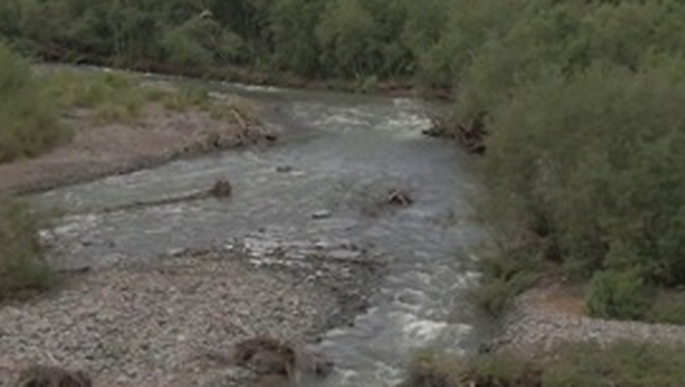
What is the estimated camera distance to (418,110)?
6851 cm

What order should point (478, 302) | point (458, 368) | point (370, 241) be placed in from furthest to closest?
point (370, 241)
point (478, 302)
point (458, 368)

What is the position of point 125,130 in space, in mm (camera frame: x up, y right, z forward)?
(2952, -10183, 57754)

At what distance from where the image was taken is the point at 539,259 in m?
34.5

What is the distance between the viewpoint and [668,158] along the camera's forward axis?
1211 inches

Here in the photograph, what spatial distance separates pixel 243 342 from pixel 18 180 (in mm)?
23059

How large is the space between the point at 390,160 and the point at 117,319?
24.1m

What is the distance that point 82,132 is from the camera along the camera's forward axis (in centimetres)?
5673

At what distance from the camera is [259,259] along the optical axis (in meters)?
36.3

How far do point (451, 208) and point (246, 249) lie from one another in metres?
8.61

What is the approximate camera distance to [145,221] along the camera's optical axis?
4185 cm

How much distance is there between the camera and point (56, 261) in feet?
118

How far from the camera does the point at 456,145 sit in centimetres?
5582

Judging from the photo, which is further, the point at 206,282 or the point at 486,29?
the point at 486,29

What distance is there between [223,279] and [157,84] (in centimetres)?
4263

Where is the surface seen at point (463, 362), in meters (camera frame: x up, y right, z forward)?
(-3.59, 2.57, 26.26)

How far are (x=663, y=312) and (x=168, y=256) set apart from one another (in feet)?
48.0

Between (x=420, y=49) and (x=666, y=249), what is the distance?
44615 mm

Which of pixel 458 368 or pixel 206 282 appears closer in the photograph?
pixel 458 368

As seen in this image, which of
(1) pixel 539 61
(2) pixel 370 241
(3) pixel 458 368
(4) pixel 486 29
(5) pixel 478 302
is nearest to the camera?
(3) pixel 458 368

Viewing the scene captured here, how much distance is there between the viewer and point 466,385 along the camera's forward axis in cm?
2550

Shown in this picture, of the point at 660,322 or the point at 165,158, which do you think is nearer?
the point at 660,322

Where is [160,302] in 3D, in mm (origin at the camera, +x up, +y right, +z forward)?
(-2775, -4647, 31409)
